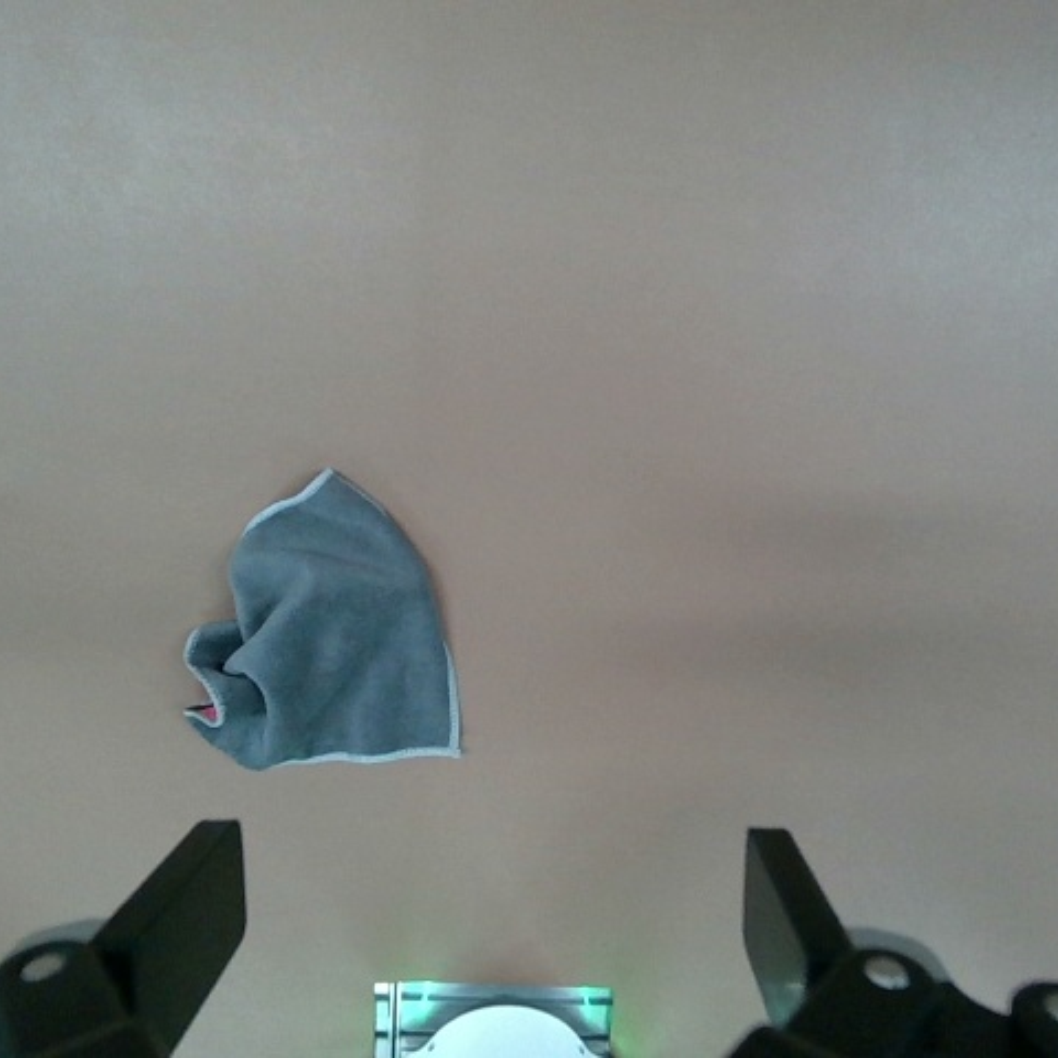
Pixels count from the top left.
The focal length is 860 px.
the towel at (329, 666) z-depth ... 60.2 cm
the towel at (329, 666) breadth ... 16.6 cm
